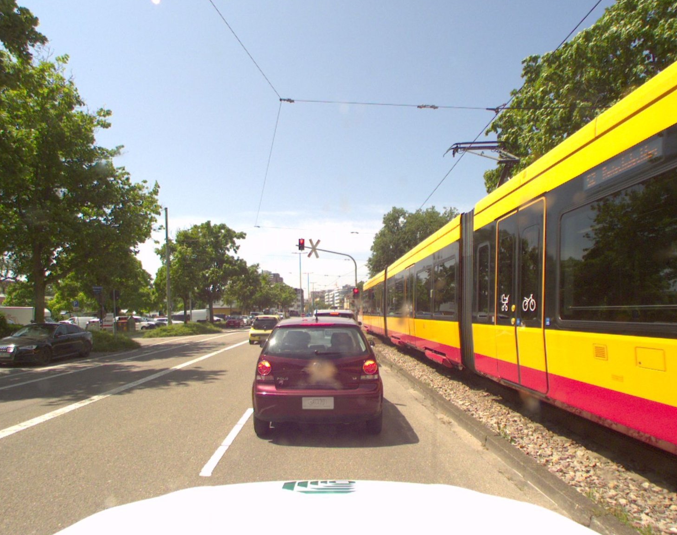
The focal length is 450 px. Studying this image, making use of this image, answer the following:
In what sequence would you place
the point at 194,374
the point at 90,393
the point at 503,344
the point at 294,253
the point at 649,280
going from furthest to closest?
1. the point at 294,253
2. the point at 194,374
3. the point at 90,393
4. the point at 503,344
5. the point at 649,280

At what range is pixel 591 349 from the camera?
14.7 ft

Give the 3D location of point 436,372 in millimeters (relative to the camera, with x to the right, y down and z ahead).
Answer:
(2381, 2601, 11119)

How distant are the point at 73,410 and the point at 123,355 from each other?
42.4 feet

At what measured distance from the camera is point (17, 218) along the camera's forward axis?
759 inches

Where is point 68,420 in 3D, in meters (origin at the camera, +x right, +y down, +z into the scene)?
(-3.89, 2.17, 6.05)

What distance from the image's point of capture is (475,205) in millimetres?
8118

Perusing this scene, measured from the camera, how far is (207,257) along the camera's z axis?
42324 millimetres

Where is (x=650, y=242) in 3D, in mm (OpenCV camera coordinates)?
(2452, -181, 3751)

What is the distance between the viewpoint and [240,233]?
2053 inches

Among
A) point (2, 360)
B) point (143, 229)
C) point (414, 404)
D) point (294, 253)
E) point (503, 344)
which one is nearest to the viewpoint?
point (503, 344)

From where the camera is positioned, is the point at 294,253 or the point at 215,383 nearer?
the point at 215,383

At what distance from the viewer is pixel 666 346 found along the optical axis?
3556 millimetres

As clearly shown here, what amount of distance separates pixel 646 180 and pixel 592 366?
5.71ft

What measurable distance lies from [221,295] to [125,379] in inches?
1718

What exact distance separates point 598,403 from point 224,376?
8.37m

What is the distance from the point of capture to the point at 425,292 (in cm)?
1151

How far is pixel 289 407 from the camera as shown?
16.6 feet

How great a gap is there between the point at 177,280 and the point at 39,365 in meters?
24.8

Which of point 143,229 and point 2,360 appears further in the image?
point 143,229

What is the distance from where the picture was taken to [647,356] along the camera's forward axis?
374cm

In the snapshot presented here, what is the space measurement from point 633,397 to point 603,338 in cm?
58

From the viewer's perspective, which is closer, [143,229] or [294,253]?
[143,229]
